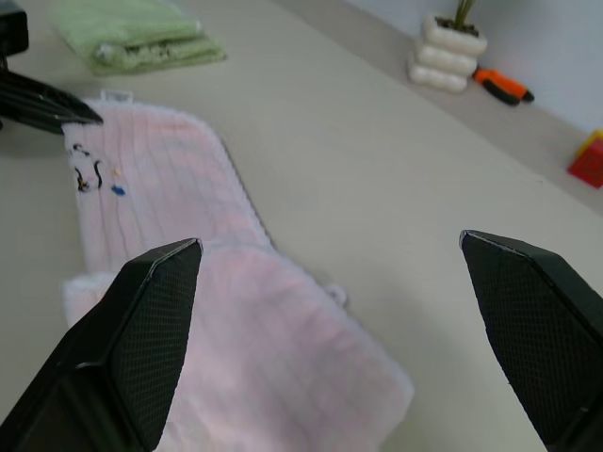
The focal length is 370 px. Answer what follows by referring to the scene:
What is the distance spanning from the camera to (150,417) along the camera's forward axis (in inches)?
2.63

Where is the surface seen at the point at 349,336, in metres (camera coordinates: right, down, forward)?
(0.030, 0.065, 0.216)

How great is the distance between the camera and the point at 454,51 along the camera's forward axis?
504mm

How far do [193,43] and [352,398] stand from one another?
41.0 centimetres

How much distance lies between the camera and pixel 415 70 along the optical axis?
0.53 metres

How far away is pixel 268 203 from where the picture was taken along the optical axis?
29.7 centimetres

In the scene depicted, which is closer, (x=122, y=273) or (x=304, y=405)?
(x=122, y=273)

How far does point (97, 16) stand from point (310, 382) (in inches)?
16.53

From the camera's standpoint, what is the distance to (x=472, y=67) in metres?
0.52

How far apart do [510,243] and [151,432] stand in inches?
3.32

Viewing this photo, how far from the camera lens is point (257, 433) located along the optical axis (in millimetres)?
176

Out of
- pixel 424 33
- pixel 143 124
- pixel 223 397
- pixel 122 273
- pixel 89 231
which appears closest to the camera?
pixel 122 273

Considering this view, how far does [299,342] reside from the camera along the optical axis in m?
0.21

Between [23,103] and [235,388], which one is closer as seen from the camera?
[235,388]

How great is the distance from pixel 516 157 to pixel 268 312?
14.83 inches

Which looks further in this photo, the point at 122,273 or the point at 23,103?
the point at 23,103

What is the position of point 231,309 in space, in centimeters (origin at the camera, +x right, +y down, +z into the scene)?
(-3.9, 5.0, 22.1)

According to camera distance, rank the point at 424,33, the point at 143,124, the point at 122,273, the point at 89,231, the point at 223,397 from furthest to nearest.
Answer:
the point at 424,33 > the point at 143,124 > the point at 89,231 > the point at 223,397 > the point at 122,273

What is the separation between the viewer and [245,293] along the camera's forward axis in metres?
0.23

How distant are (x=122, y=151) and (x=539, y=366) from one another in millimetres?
314

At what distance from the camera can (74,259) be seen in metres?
0.23

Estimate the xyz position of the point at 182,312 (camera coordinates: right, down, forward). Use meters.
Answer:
(-0.027, 0.020, 0.085)

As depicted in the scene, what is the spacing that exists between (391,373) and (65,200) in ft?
0.80
